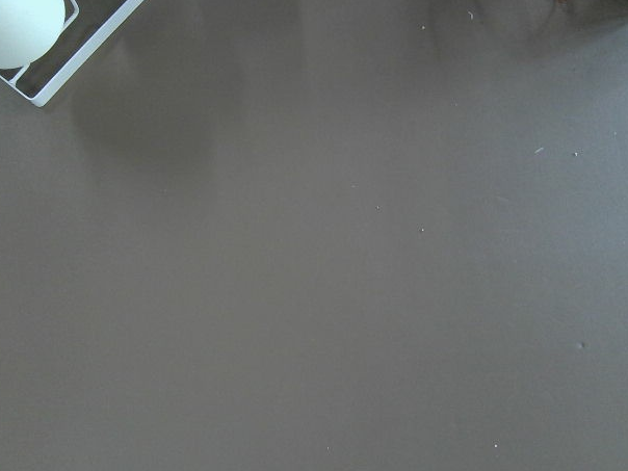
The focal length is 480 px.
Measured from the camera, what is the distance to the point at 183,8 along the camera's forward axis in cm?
42.2

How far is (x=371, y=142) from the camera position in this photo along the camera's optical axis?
1.348ft

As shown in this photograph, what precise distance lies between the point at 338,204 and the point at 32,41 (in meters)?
0.244

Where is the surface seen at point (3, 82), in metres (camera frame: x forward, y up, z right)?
(0.403, 0.127, -0.258)

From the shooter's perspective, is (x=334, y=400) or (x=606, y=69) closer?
(x=334, y=400)

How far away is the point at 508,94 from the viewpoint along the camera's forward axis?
0.425 metres

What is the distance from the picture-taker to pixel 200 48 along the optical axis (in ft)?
1.368

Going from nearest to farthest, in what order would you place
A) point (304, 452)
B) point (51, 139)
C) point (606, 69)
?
point (304, 452), point (51, 139), point (606, 69)

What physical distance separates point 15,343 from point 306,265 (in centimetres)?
23.1

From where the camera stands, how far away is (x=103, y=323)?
0.376m

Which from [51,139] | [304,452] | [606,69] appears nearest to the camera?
[304,452]

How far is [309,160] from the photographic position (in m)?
0.405

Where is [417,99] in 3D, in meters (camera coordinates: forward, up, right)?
(0.419, 0.118, 0.089)

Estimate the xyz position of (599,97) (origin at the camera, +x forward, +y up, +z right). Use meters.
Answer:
(0.428, 0.123, 0.254)

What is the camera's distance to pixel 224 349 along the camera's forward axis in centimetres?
37.7

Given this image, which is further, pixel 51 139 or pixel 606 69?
pixel 606 69

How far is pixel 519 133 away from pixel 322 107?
172mm

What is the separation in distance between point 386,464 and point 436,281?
14.8 cm

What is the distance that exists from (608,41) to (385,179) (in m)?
0.248

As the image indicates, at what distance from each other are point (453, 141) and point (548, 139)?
84 mm

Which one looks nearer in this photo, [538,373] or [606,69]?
[538,373]

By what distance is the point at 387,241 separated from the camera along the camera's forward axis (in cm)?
39.7

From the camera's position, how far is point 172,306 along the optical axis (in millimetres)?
380
